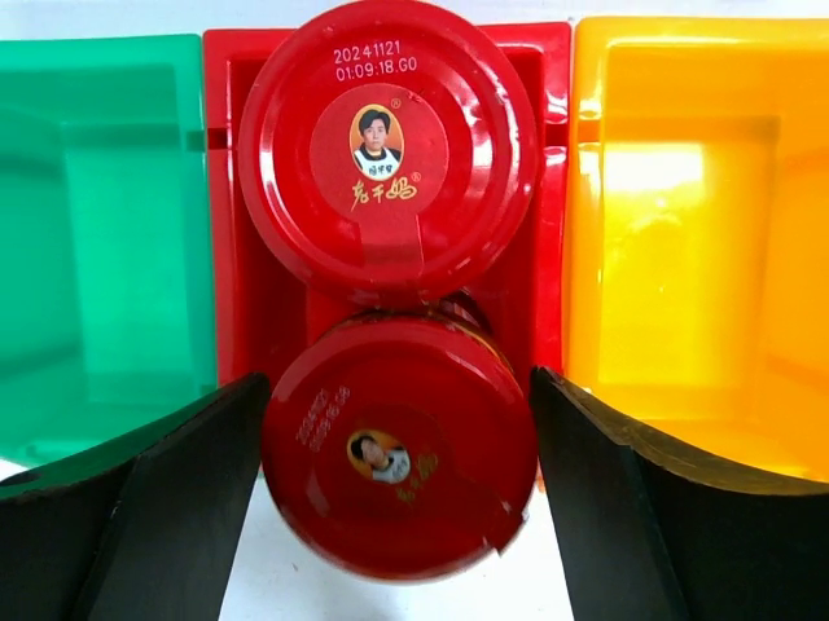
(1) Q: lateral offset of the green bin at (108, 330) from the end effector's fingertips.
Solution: left: 15.4 cm
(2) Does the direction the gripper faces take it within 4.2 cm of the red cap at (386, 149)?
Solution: no
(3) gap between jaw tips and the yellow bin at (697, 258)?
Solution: about 16.6 cm
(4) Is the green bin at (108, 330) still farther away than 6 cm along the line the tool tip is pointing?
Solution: yes
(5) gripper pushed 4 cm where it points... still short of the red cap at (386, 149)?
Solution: no
